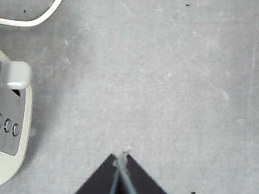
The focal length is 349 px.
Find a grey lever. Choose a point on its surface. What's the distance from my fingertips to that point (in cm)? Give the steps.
Where the fingertips would meet: at (125, 161), depth ≈ 13.4 cm
Grey lever: at (15, 73), depth ≈ 31.2 cm
Forward = object depth − fingertip depth = 31.2 − 13.4 = 17.8 cm
Right of the fingertips ≈ -9.8 cm
Down from the fingertips ≈ -4.4 cm
Straight-line distance = √(forward² + right² + down²) = √(17.8² + (-9.8)² + (-4.4)²) = 20.8 cm
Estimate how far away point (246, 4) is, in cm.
46.4
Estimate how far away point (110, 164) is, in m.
0.116
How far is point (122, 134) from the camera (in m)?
0.424
